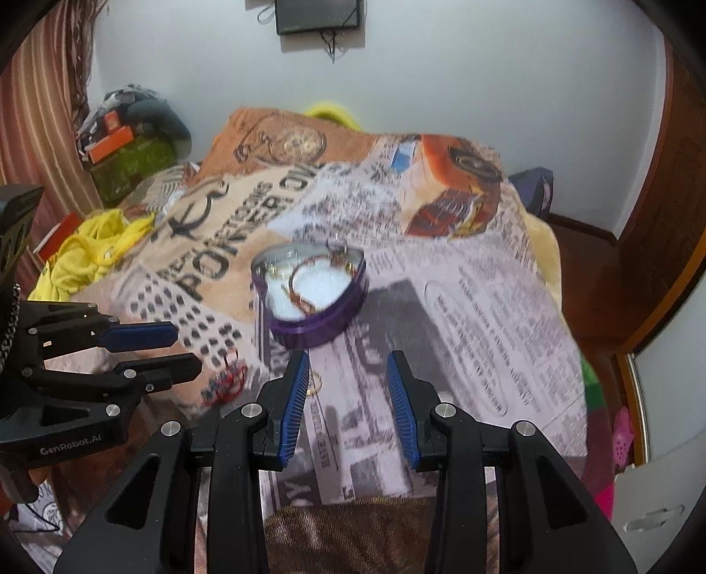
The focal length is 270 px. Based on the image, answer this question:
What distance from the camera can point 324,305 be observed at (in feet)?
0.647

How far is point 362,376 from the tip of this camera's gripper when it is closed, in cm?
5.6

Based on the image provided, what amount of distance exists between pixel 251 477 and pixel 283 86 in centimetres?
151.3

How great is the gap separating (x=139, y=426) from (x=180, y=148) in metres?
1.841

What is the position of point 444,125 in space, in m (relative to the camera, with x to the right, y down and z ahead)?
(0.496, -0.827, 1.105)

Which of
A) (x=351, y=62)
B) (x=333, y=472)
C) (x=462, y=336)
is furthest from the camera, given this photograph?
(x=351, y=62)

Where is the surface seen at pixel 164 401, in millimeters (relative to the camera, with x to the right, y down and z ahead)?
(-127, 77, 150)

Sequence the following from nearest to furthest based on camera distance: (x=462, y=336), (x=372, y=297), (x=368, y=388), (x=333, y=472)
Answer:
(x=333, y=472), (x=368, y=388), (x=462, y=336), (x=372, y=297)

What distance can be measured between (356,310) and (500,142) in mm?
1418

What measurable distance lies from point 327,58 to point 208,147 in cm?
88.7

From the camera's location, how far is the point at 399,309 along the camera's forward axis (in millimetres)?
222

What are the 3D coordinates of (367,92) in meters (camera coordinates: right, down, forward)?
(0.111, -0.961, 1.053)

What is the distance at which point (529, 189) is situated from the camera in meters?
1.015

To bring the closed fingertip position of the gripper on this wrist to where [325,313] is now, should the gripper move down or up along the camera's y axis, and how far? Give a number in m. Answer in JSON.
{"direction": "up", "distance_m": 0.021}

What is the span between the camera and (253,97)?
111.8 cm

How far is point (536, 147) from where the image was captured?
103.5cm

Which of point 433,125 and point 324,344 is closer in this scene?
point 324,344

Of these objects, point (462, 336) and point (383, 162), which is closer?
point (462, 336)

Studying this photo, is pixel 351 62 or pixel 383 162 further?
pixel 351 62

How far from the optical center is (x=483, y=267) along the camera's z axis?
0.252 metres

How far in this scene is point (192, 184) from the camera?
53.3 cm

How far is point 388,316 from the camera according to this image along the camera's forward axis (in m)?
0.218

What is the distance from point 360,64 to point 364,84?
11.4cm

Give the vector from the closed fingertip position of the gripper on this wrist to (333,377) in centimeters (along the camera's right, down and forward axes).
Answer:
(-0.8, 2.2, 5.1)

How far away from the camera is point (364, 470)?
0.133 meters

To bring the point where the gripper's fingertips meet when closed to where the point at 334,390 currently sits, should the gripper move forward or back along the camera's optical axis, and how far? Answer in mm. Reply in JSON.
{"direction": "forward", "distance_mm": 43}

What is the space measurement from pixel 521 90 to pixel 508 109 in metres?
0.140
